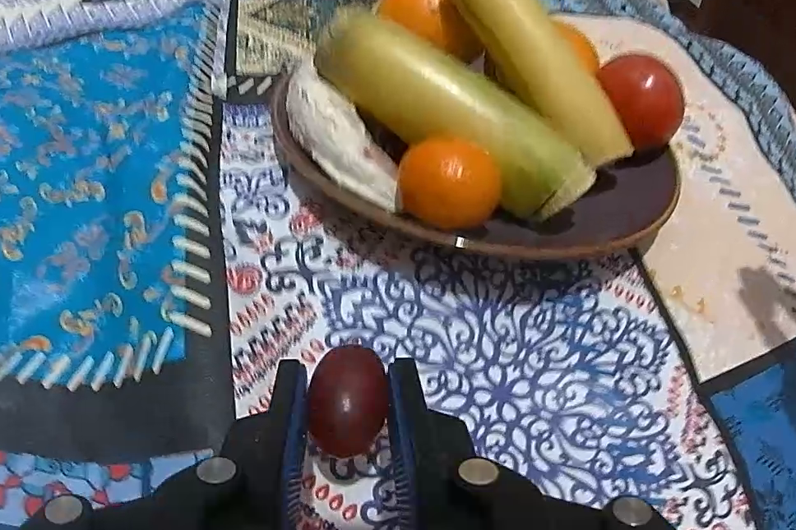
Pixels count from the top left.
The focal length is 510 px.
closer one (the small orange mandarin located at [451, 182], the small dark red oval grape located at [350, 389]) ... The small dark red oval grape.
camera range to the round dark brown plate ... 8 inches.
